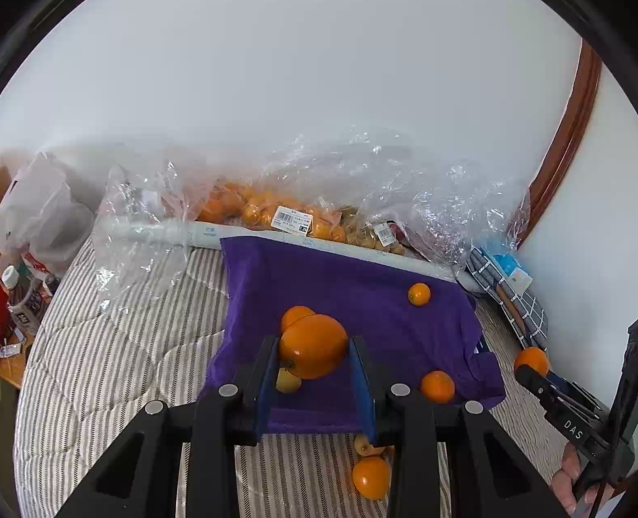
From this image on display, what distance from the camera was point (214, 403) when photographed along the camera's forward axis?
0.064 metres

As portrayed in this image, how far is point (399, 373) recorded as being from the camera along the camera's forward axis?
0.248m

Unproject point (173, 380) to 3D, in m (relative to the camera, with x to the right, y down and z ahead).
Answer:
(-0.132, 0.107, 0.179)

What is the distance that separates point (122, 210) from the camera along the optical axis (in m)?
0.223

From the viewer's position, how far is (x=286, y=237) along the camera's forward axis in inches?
12.95

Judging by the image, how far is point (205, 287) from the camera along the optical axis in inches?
10.62

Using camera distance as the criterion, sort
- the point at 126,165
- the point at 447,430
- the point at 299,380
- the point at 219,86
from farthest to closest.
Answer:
the point at 219,86 → the point at 126,165 → the point at 299,380 → the point at 447,430

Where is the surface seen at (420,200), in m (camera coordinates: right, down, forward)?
(0.183, -0.107, 0.420)

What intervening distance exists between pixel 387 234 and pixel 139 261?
0.368m

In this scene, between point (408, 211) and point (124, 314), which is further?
point (408, 211)

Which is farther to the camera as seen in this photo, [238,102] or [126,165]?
[238,102]

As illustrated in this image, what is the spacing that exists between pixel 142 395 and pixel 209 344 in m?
0.087

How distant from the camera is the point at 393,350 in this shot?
27.2cm

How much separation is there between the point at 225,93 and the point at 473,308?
50.5cm

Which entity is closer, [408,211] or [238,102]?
[238,102]

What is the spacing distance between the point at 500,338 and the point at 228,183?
557 mm

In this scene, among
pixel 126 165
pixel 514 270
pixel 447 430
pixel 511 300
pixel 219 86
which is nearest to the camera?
pixel 447 430

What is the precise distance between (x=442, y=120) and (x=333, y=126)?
212 millimetres

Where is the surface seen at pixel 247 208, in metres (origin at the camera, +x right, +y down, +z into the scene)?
(-0.110, -0.079, 0.374)

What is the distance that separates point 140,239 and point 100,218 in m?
0.058

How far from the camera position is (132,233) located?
229 mm

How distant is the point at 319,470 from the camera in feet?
0.509

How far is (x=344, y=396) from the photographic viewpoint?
213 mm
